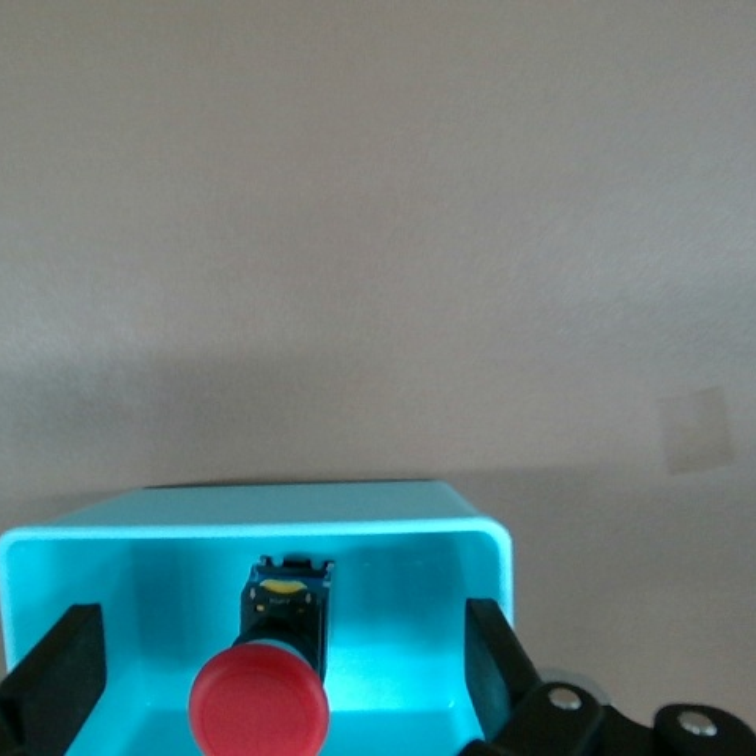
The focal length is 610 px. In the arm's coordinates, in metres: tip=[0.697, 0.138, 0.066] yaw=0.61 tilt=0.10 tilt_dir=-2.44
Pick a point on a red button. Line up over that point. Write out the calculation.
Red button: pixel (260, 701)
Going straight down, the gripper lands at: (318, 527)
Gap right in the picture ≈ -0.007 m
Gap up in the picture ≈ -0.021 m
Picture right, in the arm's axes = (cos(yaw), sin(yaw)) = (cos(0.61), sin(0.61)) = (0.820, 0.573)
Picture up, in the arm's axes = (-sin(yaw), cos(yaw)) = (-0.573, 0.820)
Move = gap right × picture right + gap up × picture up = -0.007 × (0.820, 0.573) + (-0.021) × (-0.573, 0.820) = (0.006, -0.021) m
Goal = tip + move = (0.697, 0.138) + (0.006, -0.021) = (0.703, 0.117) m
Distance to move = √(0.006² + (-0.021)²) = 0.022 m
Lined up to begin with (within 0.02 m)? 0.022 ≥ 0.02, so no
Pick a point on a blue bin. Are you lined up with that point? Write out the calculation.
Blue bin: pixel (158, 555)
Going straight down, the gripper lands at: (318, 527)
Gap right in the picture ≈ -0.063 m
Gap up in the picture ≈ -0.011 m
Picture right, in the arm's axes = (cos(yaw), sin(yaw)) = (cos(0.61), sin(0.61)) = (0.820, 0.573)
Picture up, in the arm's axes = (-sin(yaw), cos(yaw)) = (-0.573, 0.820)
Move = gap right × picture right + gap up × picture up = -0.063 × (0.820, 0.573) + (-0.011) × (-0.573, 0.820) = (-0.045, -0.045) m
Goal = tip + move = (0.697, 0.138) + (-0.045, -0.045) = (0.652, 0.093) m
Distance to move = √((-0.045)² + (-0.045)²) = 0.064 m
Lined up (within 0.02 m)? 0.064 ≥ 0.02, so no
